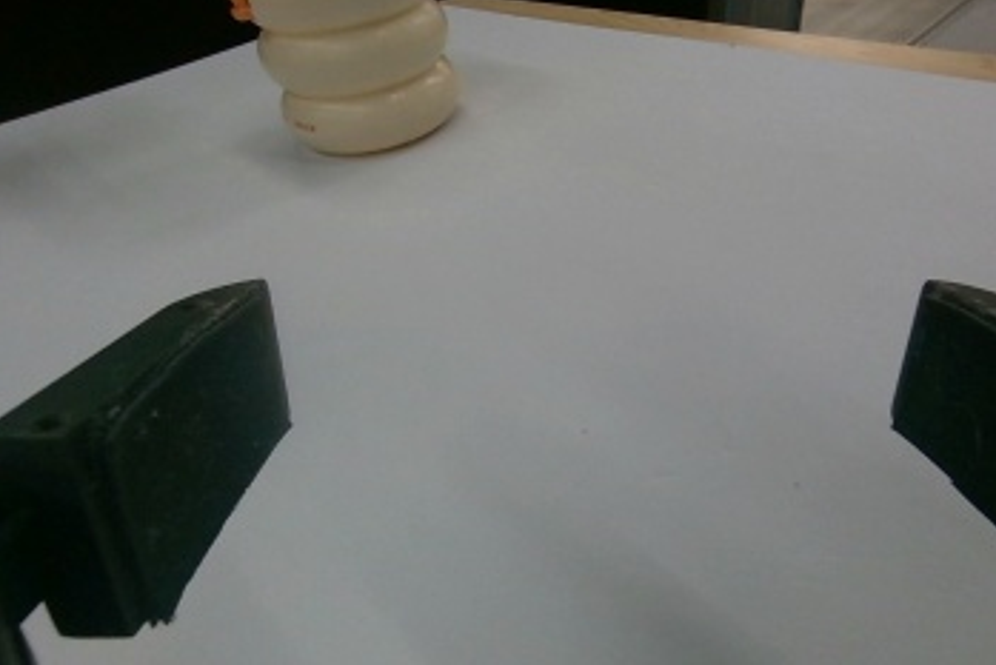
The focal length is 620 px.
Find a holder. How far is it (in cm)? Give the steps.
Position in the image: (352, 55)
Edge pixels: (266, 67), (452, 67)
Span in pixels = 452 - 266 = 186 px
True span ≈ 9.6 cm
Distance = focal length * true span / span in pixels = 620 * 9.6 / 186 = 32.0 cm
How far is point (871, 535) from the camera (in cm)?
14.6
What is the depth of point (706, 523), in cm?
15.4
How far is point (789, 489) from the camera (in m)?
0.158
